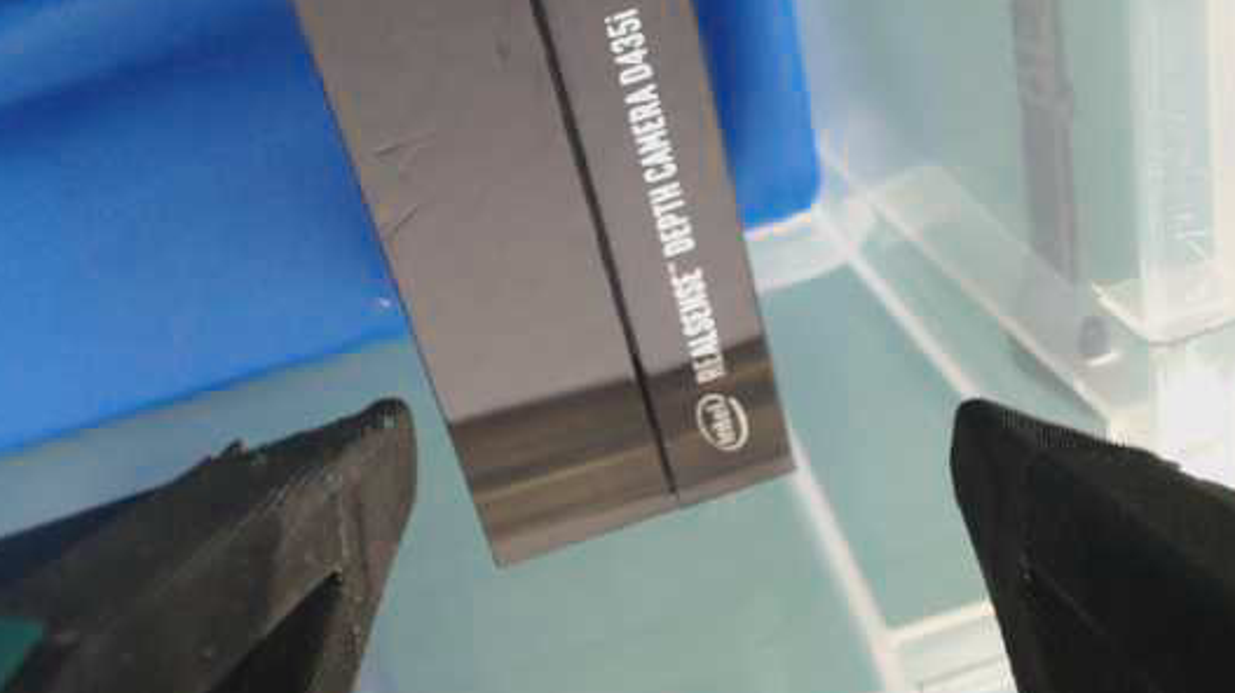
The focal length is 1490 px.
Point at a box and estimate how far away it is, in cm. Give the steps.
Location: (561, 158)
Edge pixels: (365, 199), (712, 85)
Size in pixels = √((712 − 365)² + (199 − 85)²) = 365 px
Real size ≈ 5.2 cm
Distance = focal length × real size / size in pixels = 1490 × 5.2 / 365 = 21.2 cm
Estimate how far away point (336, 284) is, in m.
0.309
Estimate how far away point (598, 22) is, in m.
0.205
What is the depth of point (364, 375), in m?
0.332
